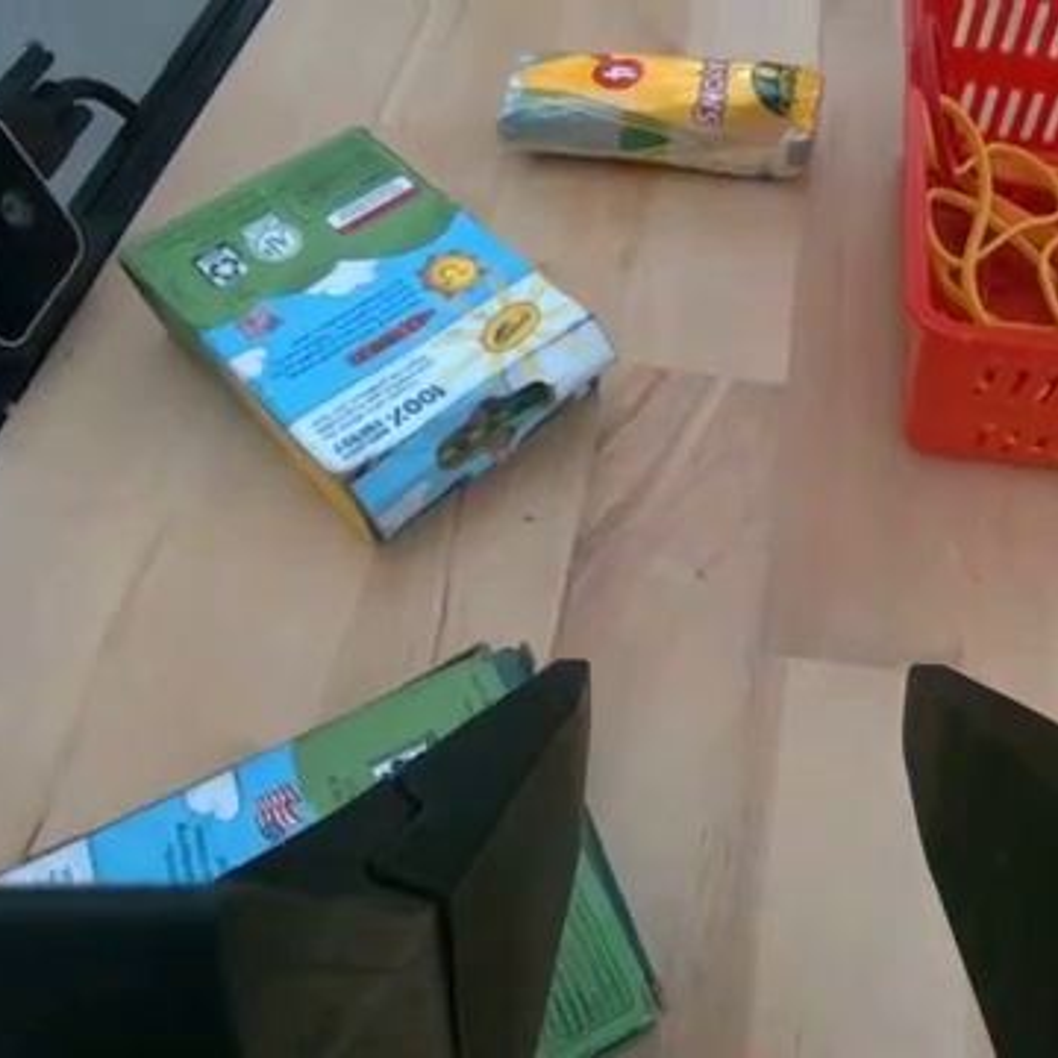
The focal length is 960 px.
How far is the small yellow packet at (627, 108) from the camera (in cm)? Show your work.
True size ≈ 9.2 cm
Endpoints: (504, 99), (815, 123)
Apparent size = √((815 − 504)² + (123 − 99)²) = 312 px
Distance = focal length × true size / apparent size = 960 × 9.2 / 312 = 28.3 cm
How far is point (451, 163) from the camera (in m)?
0.297
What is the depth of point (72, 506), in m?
0.227
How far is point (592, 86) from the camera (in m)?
0.279
